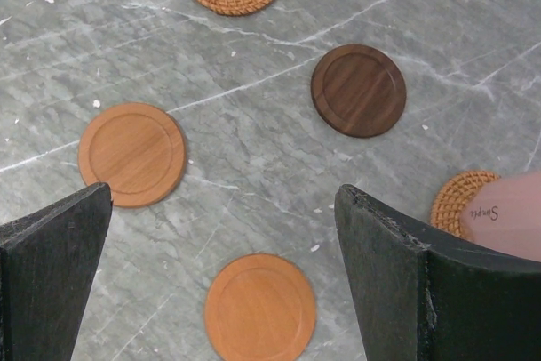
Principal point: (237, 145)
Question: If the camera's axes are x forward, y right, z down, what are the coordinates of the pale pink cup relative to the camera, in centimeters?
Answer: (24.0, 18.7, 4.3)

